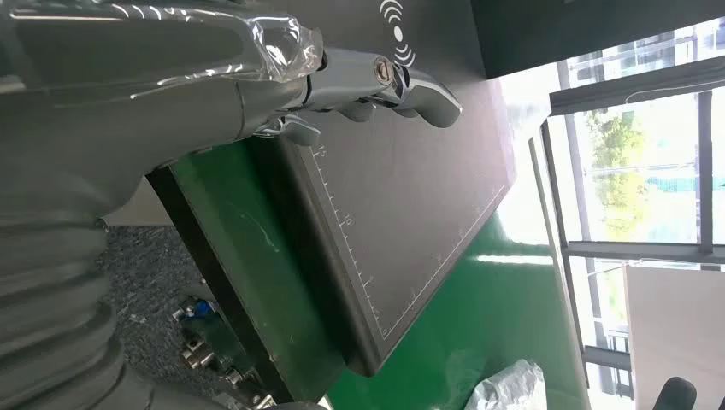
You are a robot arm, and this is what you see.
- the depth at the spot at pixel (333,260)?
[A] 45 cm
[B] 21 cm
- [B] 21 cm
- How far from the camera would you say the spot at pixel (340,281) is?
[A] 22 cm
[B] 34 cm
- [A] 22 cm
